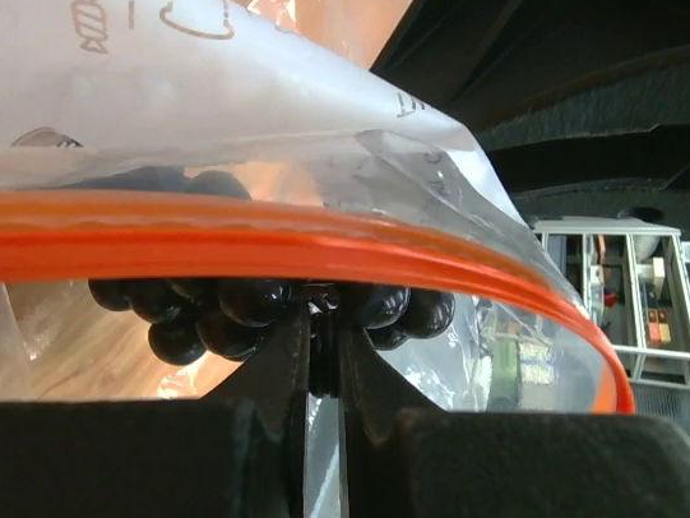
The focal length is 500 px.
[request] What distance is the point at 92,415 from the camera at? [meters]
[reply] 0.033 m.
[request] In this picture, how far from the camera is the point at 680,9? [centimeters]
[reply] 10.2 cm.
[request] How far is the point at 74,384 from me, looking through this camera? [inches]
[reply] 6.5 in.
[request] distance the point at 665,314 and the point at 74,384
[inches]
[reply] 198.7 in.
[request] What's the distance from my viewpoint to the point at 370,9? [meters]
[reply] 0.411 m.
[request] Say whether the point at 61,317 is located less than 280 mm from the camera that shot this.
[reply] Yes.
